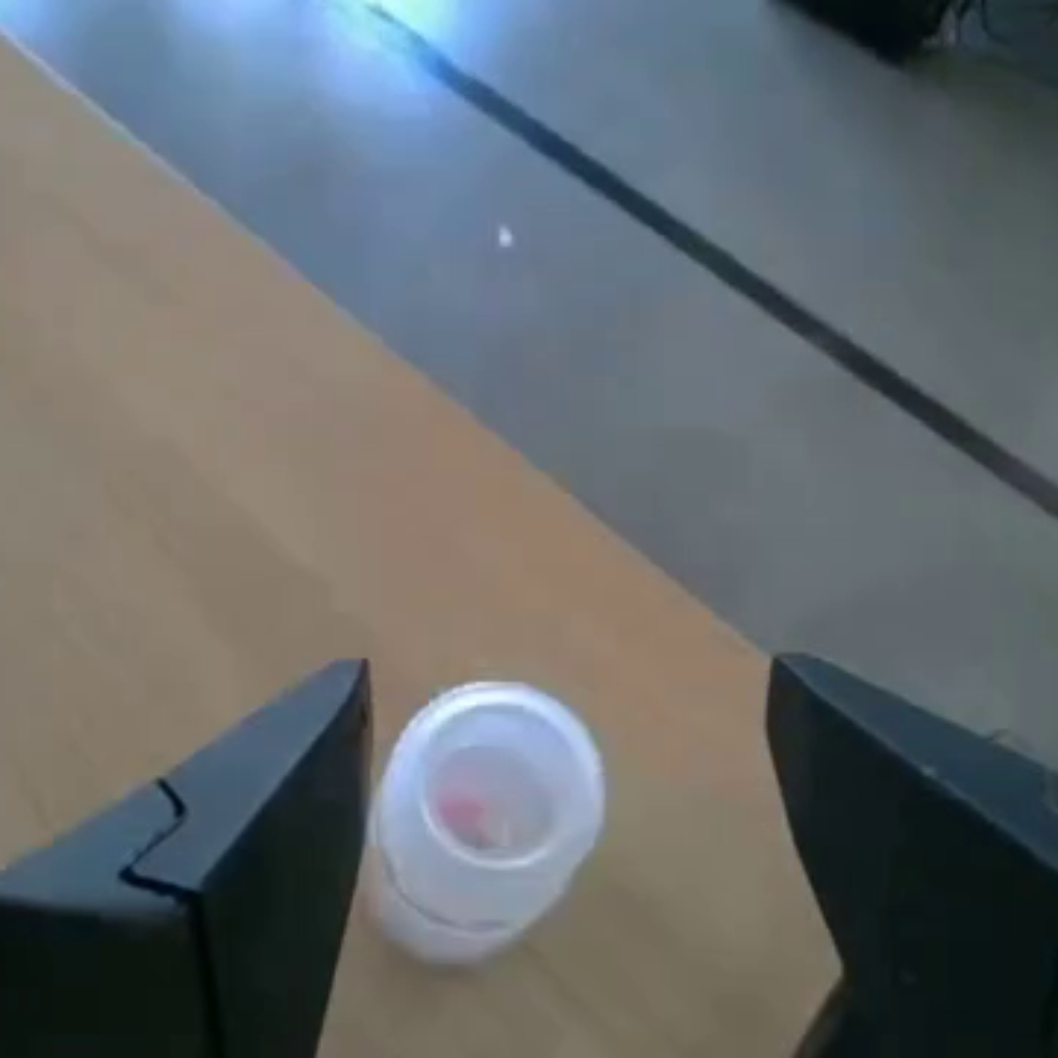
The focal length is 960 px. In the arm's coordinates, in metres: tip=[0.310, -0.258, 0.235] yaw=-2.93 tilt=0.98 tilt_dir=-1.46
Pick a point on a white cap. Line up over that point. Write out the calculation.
White cap: pixel (492, 792)
Spot straight below the gripper: (534, 802)
Error right in the image ≈ -0.006 m
Error up in the image ≈ 0.002 m
Image right, in the arm's axes = (cos(yaw), sin(yaw)) = (cos(-2.93), sin(-2.93)) = (-0.978, -0.210)
Image up, in the arm's axes = (-sin(yaw), cos(yaw)) = (0.210, -0.978)
Move = error right · image right + error up · image up = -0.006 · (-0.978, -0.210) + 0.002 · (0.210, -0.978) = (0.006, -0.001) m
New position = tip + move = (0.310, -0.258) + (0.006, -0.001) = (0.316, -0.259) m
Distance to move = √(0.006² + (-0.001)²) = 0.006 m
Lined up to begin with (within 0.02 m)? 0.006 < 0.02, so yes
